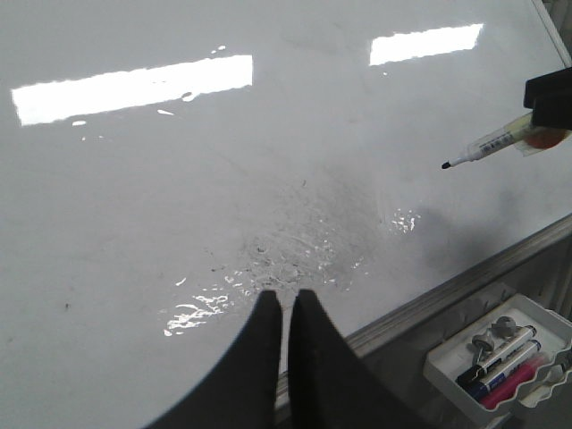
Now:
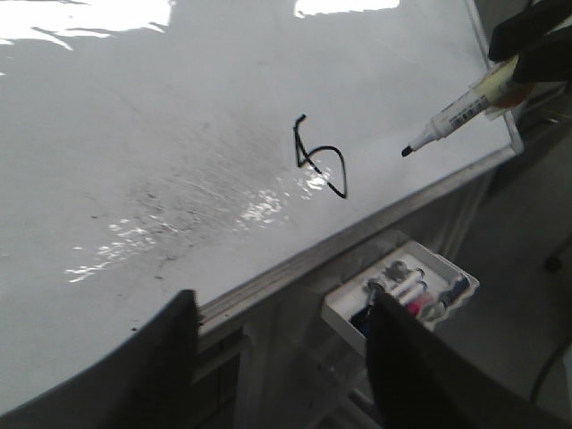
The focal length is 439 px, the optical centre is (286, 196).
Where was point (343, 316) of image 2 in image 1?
[448, 376]
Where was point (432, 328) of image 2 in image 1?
[549, 393]
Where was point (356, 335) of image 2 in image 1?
[464, 397]
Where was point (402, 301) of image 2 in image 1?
[512, 361]
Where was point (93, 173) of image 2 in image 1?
[212, 231]
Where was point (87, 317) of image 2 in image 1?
[208, 363]
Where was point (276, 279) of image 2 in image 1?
[379, 331]
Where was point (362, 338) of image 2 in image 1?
[471, 401]
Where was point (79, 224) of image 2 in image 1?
[200, 277]
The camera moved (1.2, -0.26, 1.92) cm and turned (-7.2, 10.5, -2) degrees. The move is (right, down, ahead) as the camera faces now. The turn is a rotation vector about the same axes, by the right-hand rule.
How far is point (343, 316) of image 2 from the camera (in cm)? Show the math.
Match in image 1: (448, 376)
Lens distortion: small
With the camera's turn undone = (448, 376) rotated by (7.2, -10.5, 2) degrees = (352, 311)
Parallax in x = 352 - 343 = 9 px, too small to triangulate
Estimated depth ≈ 52.3 cm
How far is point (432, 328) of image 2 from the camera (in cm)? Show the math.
Match in image 1: (549, 393)
Lens distortion: small
With the camera's turn undone = (549, 393) rotated by (7.2, -10.5, 2) degrees = (436, 323)
Parallax in y = 323 - 328 = -5 px, too small to triangulate
Estimated depth ≈ 63.6 cm
